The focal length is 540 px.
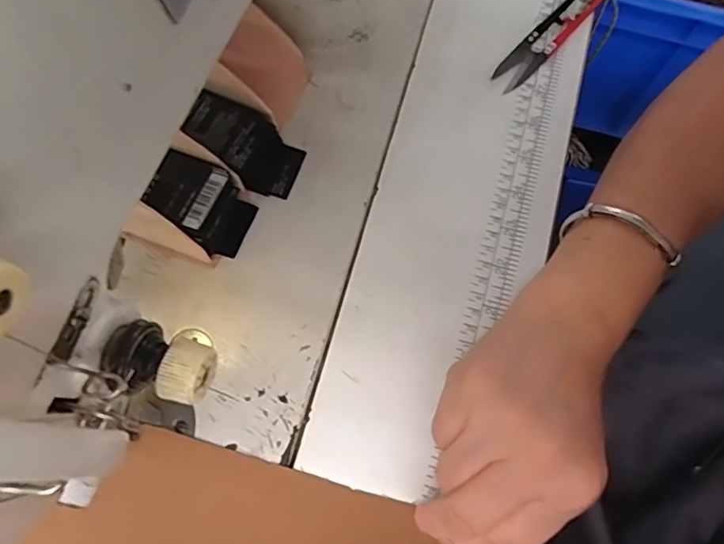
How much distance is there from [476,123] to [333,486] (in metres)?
0.237

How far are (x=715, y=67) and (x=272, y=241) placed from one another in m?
0.264

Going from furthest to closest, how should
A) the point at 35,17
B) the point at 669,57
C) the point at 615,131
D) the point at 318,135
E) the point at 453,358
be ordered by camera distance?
the point at 615,131, the point at 669,57, the point at 318,135, the point at 453,358, the point at 35,17

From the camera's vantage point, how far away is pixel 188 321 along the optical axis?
1.034ft

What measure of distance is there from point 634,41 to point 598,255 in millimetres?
347

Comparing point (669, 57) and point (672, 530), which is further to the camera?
point (669, 57)

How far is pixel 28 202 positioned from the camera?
13.2 centimetres

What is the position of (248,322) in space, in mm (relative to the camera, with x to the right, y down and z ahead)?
(-64, 29, 314)

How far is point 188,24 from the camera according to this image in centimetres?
16.6

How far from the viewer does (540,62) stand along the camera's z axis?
1.171 ft

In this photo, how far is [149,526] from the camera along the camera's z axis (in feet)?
0.909

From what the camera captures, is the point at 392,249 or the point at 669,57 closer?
the point at 392,249

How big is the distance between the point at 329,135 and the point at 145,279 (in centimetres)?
14.1

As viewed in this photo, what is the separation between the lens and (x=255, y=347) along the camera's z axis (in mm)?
309

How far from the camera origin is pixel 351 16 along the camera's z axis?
344 mm

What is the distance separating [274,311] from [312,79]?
157 mm

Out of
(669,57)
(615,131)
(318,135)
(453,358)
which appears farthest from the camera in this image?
(615,131)

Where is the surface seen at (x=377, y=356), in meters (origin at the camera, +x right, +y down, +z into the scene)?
(0.009, 0.048, 0.305)

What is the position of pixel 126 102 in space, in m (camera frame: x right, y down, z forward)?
(-0.064, -0.046, 0.153)

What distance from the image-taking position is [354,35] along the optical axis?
14.14 inches

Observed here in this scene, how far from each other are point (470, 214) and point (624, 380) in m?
0.228

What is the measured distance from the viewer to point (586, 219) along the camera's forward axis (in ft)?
0.912

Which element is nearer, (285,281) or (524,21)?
(285,281)
